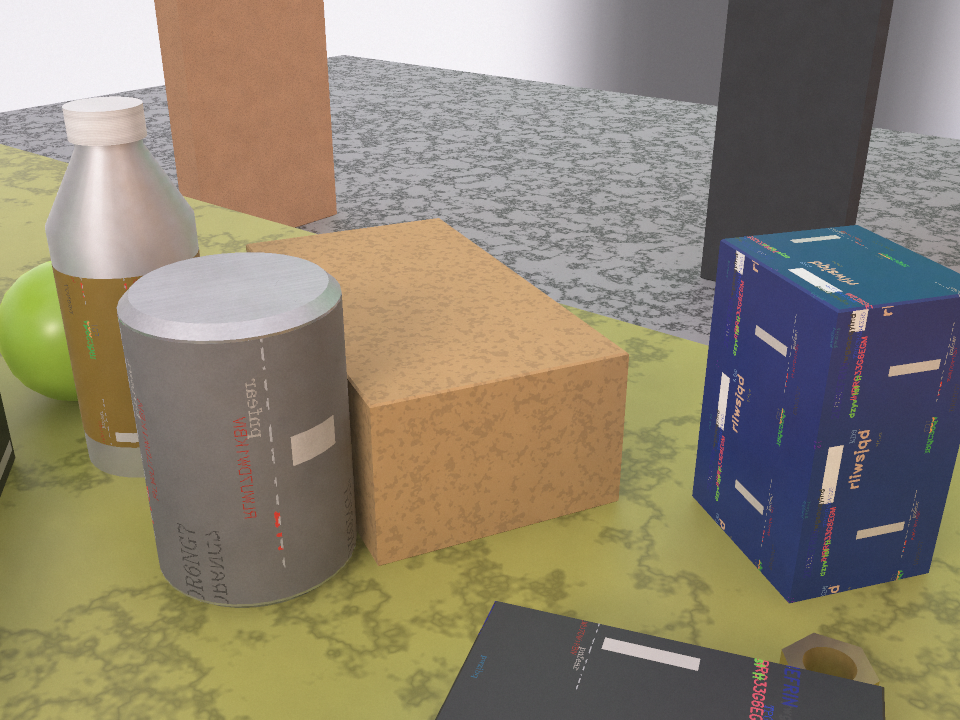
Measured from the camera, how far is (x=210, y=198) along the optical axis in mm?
2833

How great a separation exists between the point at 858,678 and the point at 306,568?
0.185 metres

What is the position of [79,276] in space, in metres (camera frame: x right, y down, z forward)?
(-0.158, -0.033, 0.394)

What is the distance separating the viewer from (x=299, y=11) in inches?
114.30

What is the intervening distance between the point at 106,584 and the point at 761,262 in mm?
263

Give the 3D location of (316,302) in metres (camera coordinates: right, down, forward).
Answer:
(-0.053, -0.019, 0.325)

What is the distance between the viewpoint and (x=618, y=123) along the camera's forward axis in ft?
14.745

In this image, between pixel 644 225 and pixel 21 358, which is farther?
pixel 644 225

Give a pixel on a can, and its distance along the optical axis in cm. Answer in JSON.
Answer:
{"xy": [242, 424], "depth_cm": 31.9}

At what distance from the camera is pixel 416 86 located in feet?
17.408

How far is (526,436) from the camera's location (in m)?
0.381

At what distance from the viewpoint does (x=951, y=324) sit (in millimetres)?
323

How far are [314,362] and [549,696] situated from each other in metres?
0.128

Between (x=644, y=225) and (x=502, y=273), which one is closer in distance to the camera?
(x=502, y=273)

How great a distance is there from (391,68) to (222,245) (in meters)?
5.373

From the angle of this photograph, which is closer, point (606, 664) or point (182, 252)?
point (606, 664)

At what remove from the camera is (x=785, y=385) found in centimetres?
34.0

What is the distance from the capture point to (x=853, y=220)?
8.120 feet
